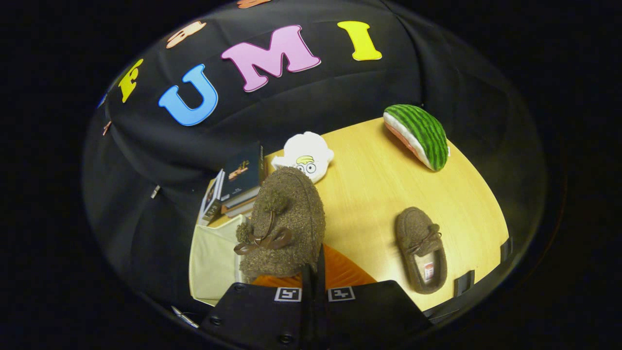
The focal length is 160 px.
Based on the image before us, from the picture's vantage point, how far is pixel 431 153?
0.33 m

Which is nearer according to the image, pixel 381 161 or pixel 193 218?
pixel 381 161

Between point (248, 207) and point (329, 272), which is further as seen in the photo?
point (248, 207)

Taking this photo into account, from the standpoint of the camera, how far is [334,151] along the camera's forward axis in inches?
22.49

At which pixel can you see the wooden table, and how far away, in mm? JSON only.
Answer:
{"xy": [379, 194], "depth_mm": 397}

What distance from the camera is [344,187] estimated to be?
0.45 metres

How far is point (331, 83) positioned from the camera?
0.58 m

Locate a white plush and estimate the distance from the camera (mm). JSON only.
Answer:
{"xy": [306, 155], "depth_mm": 451}

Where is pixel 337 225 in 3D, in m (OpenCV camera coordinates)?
(0.059, 0.129, 0.386)

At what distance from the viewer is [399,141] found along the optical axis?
49.1 cm

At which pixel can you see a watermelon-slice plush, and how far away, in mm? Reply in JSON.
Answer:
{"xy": [418, 136], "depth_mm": 343}

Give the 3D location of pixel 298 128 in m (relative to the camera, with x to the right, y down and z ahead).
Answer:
(-0.080, -0.291, 0.728)

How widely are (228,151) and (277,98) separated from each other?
15.56 inches

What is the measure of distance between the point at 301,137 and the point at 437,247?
495 millimetres

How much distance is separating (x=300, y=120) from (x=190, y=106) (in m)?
0.55

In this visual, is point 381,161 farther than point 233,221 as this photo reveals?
Yes

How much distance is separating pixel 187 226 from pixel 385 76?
5.175 ft

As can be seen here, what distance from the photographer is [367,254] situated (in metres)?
0.31

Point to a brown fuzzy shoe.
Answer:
[284,221]

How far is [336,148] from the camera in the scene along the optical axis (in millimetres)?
578

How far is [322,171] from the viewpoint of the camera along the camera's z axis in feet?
1.52
